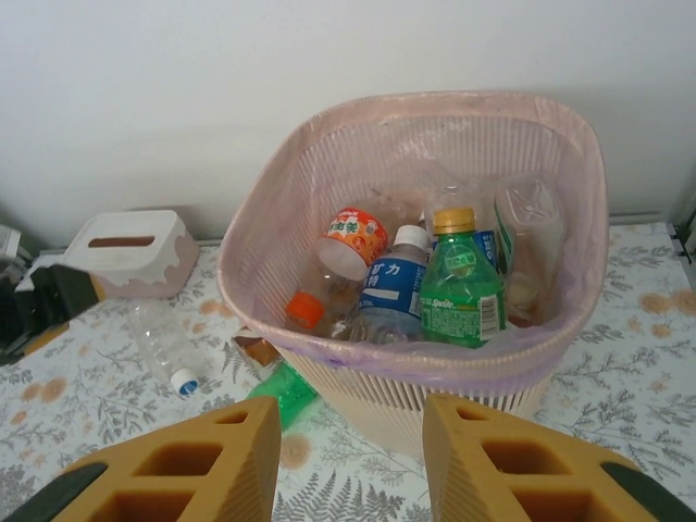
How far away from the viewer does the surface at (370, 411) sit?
about 343 millimetres

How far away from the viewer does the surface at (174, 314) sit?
about 683 millimetres

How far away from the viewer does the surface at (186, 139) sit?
about 649 millimetres

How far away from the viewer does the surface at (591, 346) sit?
about 500 millimetres

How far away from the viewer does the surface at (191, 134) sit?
about 640 millimetres

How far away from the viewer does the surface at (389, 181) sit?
about 439 millimetres

